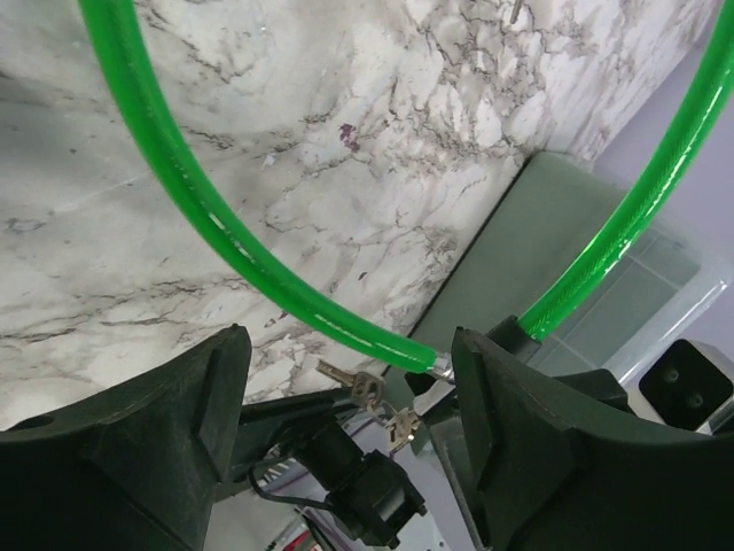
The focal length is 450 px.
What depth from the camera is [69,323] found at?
18.1cm

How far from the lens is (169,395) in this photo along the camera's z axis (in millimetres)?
91

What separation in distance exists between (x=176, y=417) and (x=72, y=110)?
98 millimetres

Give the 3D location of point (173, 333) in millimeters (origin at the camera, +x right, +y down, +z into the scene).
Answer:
(-104, 28, 236)

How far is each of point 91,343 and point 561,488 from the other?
0.660 feet

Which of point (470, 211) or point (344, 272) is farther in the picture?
point (470, 211)

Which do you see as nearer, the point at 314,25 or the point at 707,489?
the point at 707,489

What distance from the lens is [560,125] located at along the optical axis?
476mm

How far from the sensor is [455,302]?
54.2 cm

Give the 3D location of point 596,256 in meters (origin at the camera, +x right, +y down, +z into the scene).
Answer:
(0.079, -0.009, 0.156)

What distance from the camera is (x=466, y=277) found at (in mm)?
530

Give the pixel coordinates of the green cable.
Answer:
(196, 219)

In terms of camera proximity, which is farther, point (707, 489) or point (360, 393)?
point (360, 393)

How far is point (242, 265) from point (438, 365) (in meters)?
0.089

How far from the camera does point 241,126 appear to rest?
178mm

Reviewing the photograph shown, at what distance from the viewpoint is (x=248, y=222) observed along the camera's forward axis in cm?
21.9

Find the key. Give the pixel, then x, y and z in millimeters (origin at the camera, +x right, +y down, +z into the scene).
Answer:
[367,389], at (-2, 51, 211)

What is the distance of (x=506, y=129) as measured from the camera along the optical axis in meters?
0.375

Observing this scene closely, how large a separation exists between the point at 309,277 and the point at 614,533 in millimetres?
255
